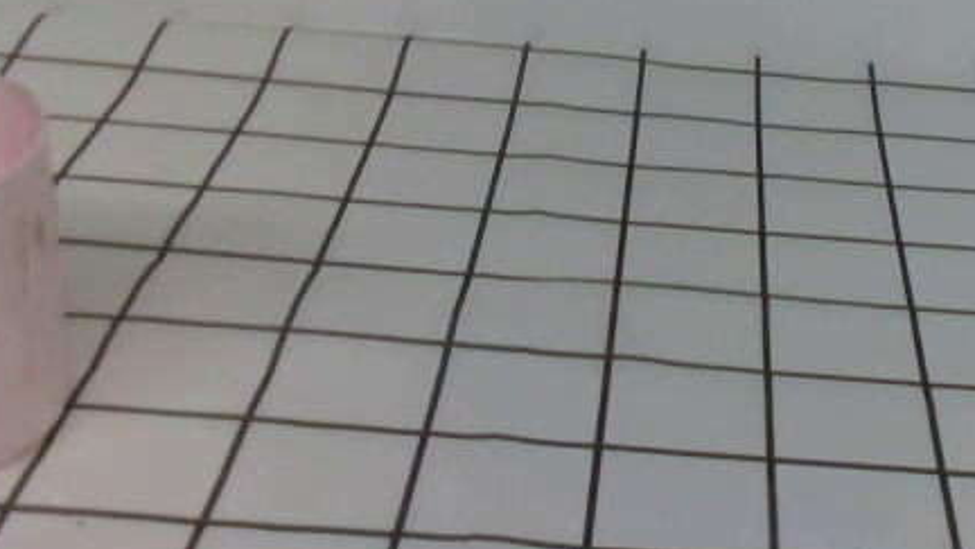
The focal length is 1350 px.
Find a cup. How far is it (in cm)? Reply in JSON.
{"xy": [16, 279], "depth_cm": 33.7}
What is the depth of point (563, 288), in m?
0.45
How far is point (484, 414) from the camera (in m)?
0.40
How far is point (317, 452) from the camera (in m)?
0.38
